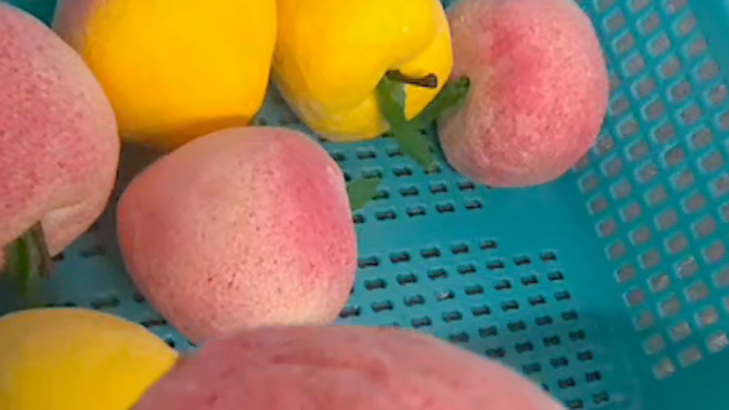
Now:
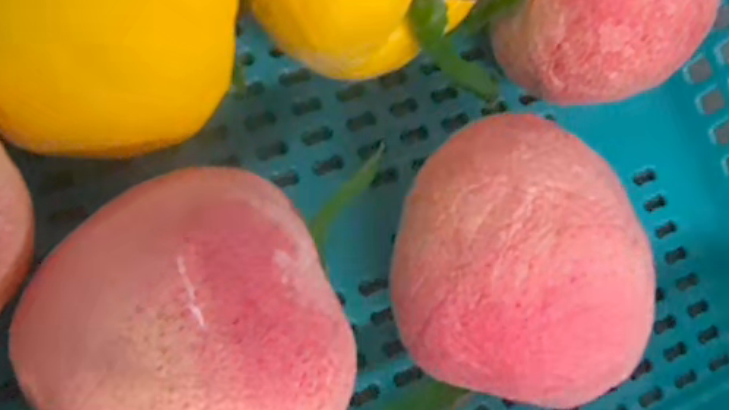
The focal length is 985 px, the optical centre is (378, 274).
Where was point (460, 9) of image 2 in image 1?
[418, 98]
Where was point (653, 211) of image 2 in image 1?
[554, 281]
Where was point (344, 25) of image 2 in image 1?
[332, 80]
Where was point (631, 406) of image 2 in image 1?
out of view
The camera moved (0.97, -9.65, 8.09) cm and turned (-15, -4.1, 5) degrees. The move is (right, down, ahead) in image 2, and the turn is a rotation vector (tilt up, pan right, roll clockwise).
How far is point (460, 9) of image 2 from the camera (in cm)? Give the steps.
In image 1: (418, 98)
Lens distortion: small, but non-square pixels can throw off triangulation
Depth ≈ 27.8 cm
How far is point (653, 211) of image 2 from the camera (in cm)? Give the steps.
In image 1: (554, 281)
Lens distortion: small
Corrected for the turn = (554, 281) rotated by (15, 4.1, -5) degrees = (624, -4)
Disparity in y = -4 - 211 = -215 px
Pixels from centre = -4 - 274 = -278 px
Depth = (focal length × move down - pixels from centre × move ahead) / disparity = (985 × (-9.65) - (-278) × 8.09) / (-215) = (-9505.25 - (-2249.02)) / (-215) = -7256.23 / (-215) = 33.7 cm
